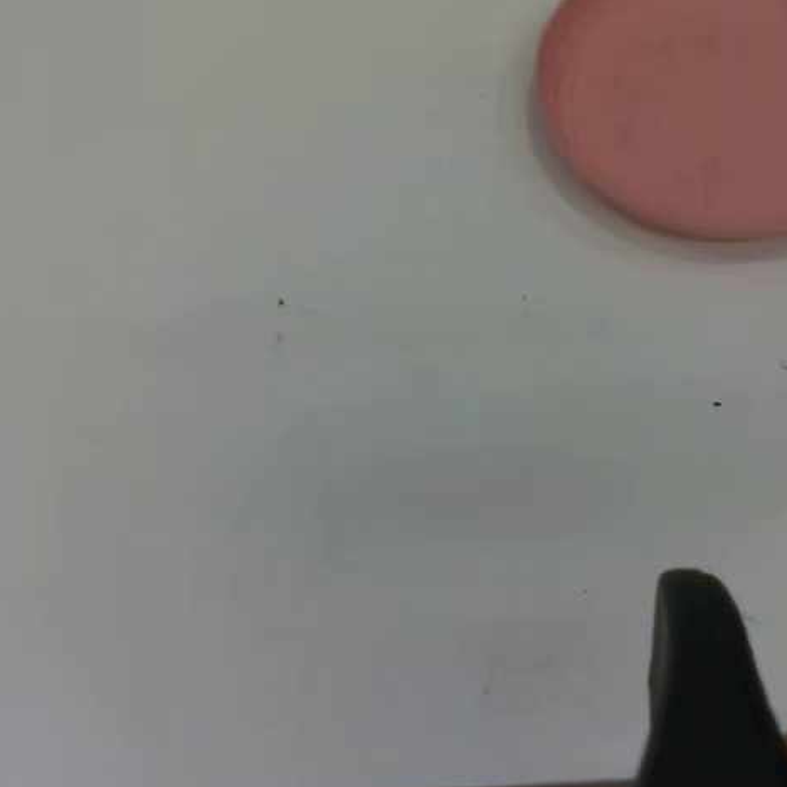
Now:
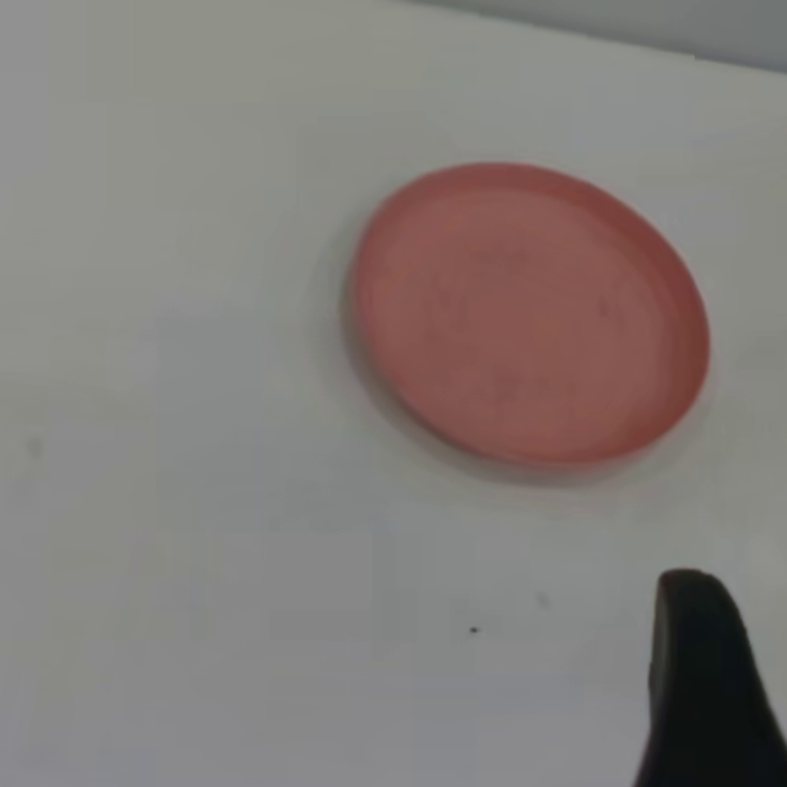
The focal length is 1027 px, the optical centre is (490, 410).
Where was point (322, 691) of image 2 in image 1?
[575, 476]
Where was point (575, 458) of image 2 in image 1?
out of view
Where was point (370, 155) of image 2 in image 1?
out of view
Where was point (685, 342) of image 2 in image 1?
out of view
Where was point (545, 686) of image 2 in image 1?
out of view
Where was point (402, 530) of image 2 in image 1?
[627, 321]
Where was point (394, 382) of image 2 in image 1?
[595, 181]
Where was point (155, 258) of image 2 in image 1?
[349, 110]
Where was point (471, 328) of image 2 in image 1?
[665, 117]
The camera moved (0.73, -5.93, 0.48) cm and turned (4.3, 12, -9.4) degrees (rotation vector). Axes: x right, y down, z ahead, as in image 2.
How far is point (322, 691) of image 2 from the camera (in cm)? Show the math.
In image 1: (575, 476)
Lens distortion: small
Without the rotation = (575, 476) rotated by (-4.3, -12, 9.4) degrees = (341, 550)
Disparity in y = 550 - 691 = -141 px
Pixels from centre = 550 - 410 = 140 px
Depth = (focal length * move down - pixels from centre * move ahead) / disparity = (1027 * (-5.93) - 140 * 0.48) / (-141) = (-6090.11 - 67.2) / (-141) = -6157.31 / (-141) = 43.7 cm
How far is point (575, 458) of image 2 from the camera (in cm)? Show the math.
In image 1: out of view, so can't triangulate
Depth: about 51.9 cm
